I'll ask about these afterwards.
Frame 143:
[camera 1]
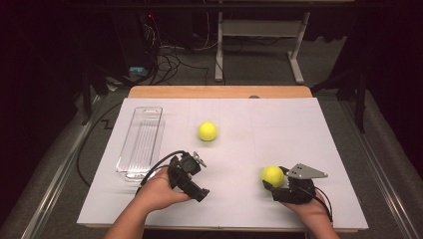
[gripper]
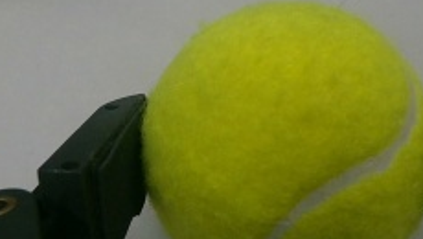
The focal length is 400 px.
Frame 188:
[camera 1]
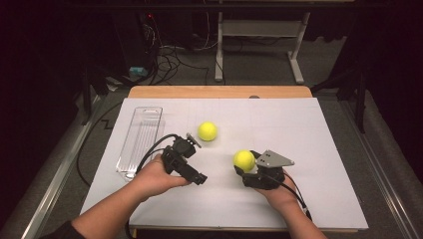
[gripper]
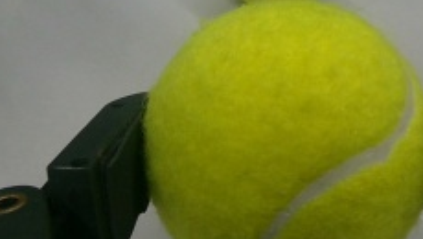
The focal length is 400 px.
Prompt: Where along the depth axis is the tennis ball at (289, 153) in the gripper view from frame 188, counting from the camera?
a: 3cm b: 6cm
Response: b: 6cm

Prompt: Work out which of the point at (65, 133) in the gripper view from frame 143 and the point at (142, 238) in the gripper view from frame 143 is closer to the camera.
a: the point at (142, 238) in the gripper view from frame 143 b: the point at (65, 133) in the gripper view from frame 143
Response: a: the point at (142, 238) in the gripper view from frame 143

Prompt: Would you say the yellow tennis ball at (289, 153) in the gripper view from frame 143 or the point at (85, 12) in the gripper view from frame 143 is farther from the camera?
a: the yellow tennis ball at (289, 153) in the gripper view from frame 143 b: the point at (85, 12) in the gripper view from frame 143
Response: b: the point at (85, 12) in the gripper view from frame 143

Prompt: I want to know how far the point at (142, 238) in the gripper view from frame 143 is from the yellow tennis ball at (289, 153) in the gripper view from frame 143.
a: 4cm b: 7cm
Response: b: 7cm

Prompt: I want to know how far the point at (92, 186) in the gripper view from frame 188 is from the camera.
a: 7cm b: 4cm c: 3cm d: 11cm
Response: a: 7cm

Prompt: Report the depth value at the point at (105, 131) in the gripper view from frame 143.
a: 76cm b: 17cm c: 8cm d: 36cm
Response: c: 8cm

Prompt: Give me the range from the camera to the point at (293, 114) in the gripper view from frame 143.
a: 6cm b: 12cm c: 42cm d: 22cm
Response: a: 6cm

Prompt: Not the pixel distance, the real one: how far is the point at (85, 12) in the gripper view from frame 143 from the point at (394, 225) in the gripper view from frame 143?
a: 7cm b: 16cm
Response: b: 16cm

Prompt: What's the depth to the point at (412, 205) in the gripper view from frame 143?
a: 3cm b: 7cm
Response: b: 7cm

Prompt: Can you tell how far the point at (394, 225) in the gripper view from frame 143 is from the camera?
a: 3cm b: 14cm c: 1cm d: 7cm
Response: d: 7cm

